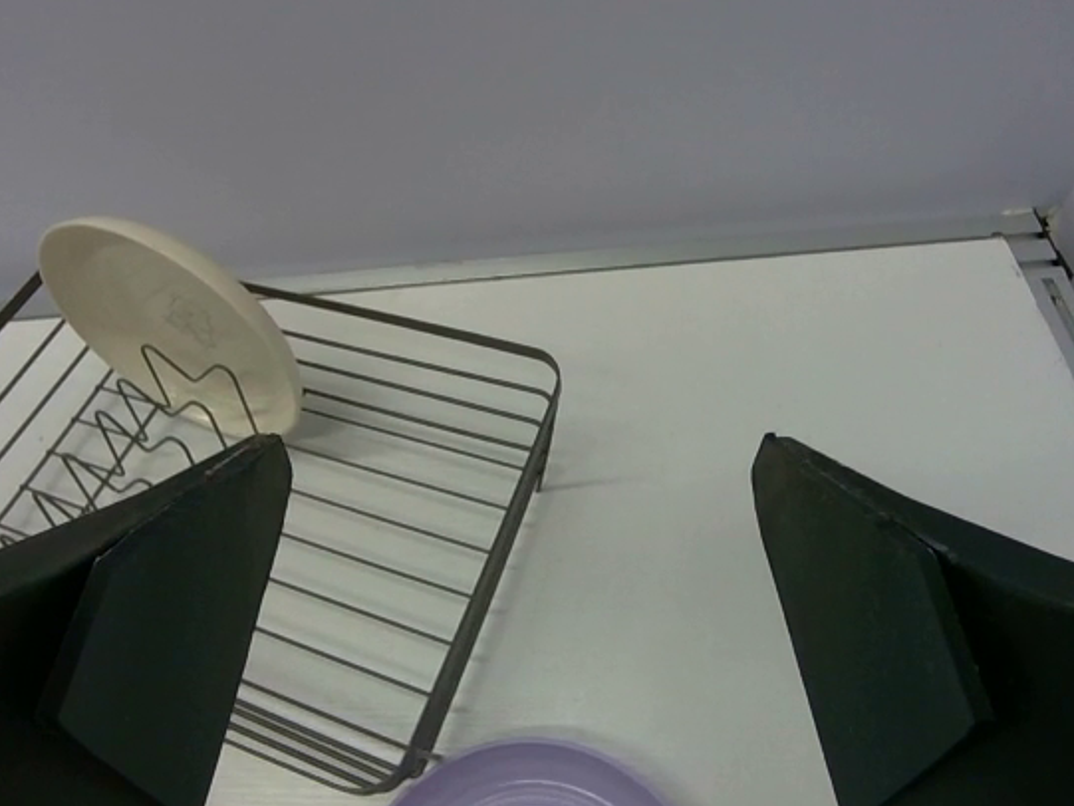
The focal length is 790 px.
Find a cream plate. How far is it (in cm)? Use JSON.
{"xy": [149, 302], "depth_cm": 52.7}
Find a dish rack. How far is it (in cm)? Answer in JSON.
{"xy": [423, 437], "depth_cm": 56.1}
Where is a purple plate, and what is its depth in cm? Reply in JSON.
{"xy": [533, 779], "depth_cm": 42.2}
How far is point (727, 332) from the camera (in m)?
0.589
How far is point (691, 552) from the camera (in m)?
0.492
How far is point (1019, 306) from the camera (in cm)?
56.7
